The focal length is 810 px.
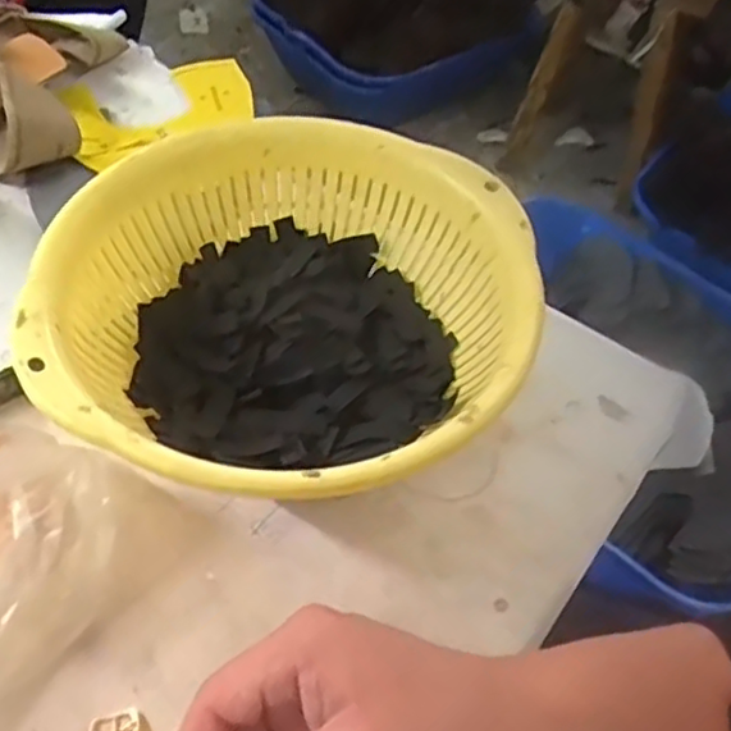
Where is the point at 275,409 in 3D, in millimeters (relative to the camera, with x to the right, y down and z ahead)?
(-55, 27, 499)

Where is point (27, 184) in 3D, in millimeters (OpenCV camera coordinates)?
(-253, -135, 607)

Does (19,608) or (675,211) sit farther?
(675,211)

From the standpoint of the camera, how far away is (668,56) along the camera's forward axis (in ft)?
3.526

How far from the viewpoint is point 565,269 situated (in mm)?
1133

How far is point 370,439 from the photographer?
19.18 inches

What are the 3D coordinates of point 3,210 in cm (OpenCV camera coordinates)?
(-26.3, -11.2, 58.9)

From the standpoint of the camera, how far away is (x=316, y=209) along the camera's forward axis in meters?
0.570

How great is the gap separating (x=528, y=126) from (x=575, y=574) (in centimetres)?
98.0

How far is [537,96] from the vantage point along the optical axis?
1.248 meters

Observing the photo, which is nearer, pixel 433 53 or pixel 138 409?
pixel 138 409

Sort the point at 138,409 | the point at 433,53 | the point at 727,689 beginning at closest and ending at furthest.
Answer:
the point at 727,689, the point at 138,409, the point at 433,53

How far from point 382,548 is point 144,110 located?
16.37 inches

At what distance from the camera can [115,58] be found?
0.700 m

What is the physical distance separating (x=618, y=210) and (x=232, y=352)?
0.845 metres

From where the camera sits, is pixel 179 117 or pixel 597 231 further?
pixel 597 231

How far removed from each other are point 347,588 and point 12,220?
356mm

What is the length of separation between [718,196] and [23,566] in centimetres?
91.6

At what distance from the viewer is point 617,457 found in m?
0.520

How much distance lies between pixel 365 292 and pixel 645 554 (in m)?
0.485

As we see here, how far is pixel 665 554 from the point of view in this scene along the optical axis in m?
0.847

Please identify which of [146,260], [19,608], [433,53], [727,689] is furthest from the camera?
[433,53]

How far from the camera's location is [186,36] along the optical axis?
65.60 inches
